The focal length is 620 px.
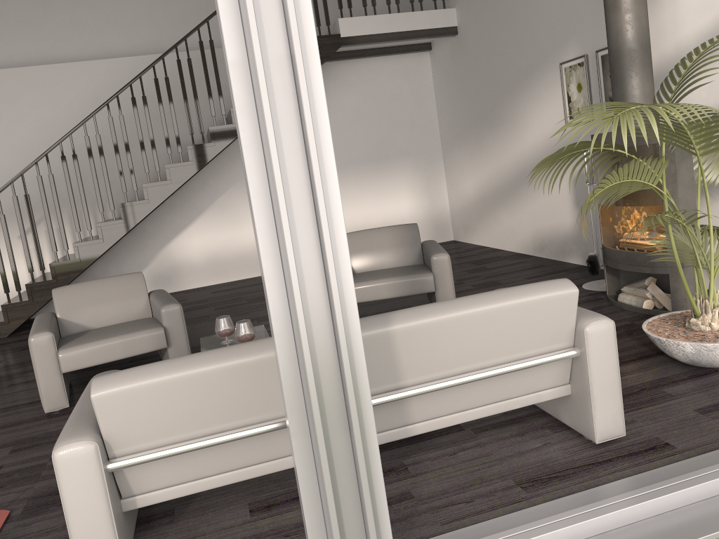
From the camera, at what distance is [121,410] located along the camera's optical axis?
203 centimetres

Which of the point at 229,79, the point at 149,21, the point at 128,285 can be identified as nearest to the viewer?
the point at 229,79

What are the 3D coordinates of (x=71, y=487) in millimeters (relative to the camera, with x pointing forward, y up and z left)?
(1983, -772, 919)

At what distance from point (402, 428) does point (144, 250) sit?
6.28 metres

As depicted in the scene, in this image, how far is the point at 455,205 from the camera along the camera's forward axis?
8746 mm

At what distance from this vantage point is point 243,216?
8232 millimetres

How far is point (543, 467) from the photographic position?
8.01ft

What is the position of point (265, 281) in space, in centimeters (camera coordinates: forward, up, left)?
(169, -10, 26)

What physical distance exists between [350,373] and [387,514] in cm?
45

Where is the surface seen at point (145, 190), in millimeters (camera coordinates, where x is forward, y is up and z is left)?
(6943, 613, 2386)

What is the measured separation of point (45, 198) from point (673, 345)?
6202 millimetres

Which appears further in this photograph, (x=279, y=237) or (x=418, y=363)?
(x=418, y=363)

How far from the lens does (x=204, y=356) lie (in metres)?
2.11

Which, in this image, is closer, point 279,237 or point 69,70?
point 279,237

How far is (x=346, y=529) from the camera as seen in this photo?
173cm

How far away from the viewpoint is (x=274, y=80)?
1.57m

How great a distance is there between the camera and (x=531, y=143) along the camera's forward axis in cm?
654

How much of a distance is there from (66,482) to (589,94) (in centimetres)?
500

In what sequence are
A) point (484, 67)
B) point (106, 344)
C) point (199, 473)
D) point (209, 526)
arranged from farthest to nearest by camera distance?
point (484, 67), point (106, 344), point (209, 526), point (199, 473)

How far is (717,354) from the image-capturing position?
299cm

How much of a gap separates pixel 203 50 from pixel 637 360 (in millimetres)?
5611

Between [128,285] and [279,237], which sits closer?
[279,237]

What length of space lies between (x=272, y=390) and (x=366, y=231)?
3.22 metres
